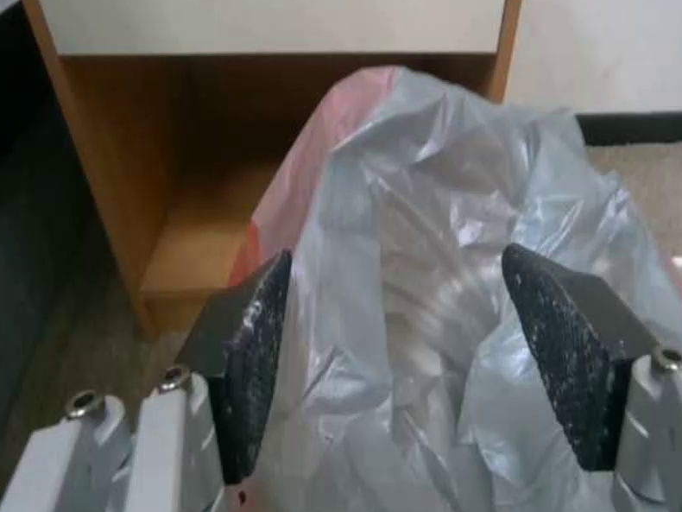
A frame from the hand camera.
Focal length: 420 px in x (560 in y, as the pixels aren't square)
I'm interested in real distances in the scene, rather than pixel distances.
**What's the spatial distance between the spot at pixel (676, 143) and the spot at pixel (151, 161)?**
approximately 35.2 inches

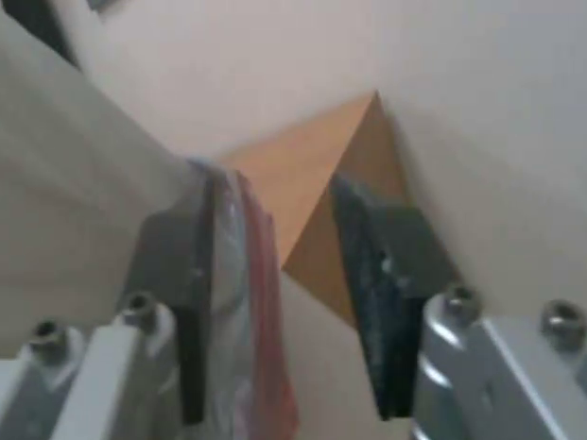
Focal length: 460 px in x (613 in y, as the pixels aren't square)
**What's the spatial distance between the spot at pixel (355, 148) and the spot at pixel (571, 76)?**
approximately 9.6 inches

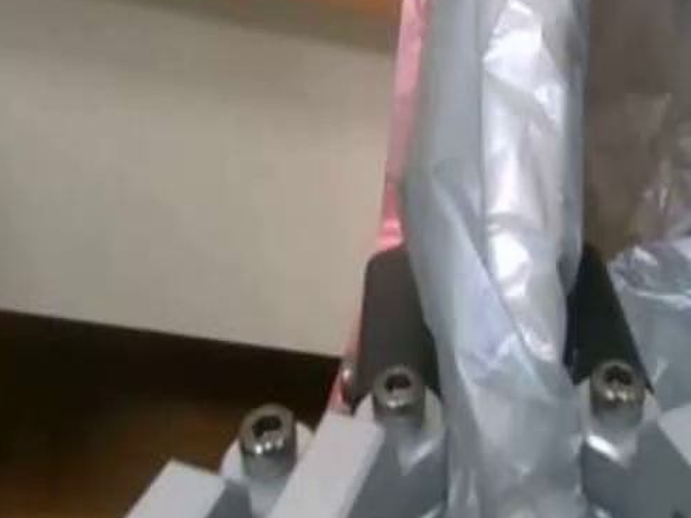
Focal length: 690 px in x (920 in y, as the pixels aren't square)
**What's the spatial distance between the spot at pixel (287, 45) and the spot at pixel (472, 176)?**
approximately 8.3 inches

